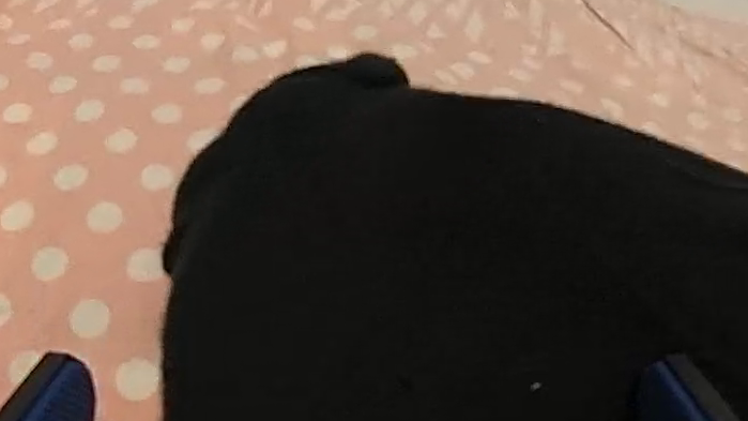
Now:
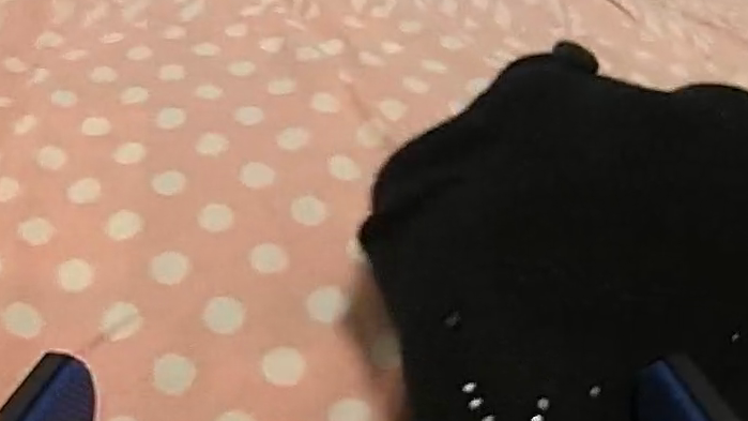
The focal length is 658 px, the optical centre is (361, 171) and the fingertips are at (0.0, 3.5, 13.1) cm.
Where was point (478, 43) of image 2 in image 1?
[437, 54]
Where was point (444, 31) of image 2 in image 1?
[401, 39]
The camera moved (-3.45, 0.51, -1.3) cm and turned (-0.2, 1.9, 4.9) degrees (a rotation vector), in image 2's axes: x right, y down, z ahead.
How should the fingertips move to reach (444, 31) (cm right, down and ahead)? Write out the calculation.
In image 1: (401, 39)
Lens distortion: small
Without the rotation = (401, 39) rotated by (0.2, -1.9, -4.9) degrees = (368, 35)
Parallax in x = 368 − 444 = -76 px
Pixels from centre = 368 − 361 = 7 px
Depth = (focal length × move right − pixels from centre × move ahead) ÷ parallax = (658 × (-3.45) − 7 × (-1.3)) ÷ (-76) = (-2270.1 − (-9.1)) ÷ (-76) = -2261 ÷ (-76) = 29.8 cm
Right of the camera ≈ 3.9 cm
Down from the camera ≈ -6.4 cm
From the fingertips = (right, down, depth) − fingertips = (3.9, -6.4, 29.8) − (0.0, 3.5, 13.1) = (3.9, -9.9, 16.7) cm
Between the fingers? no
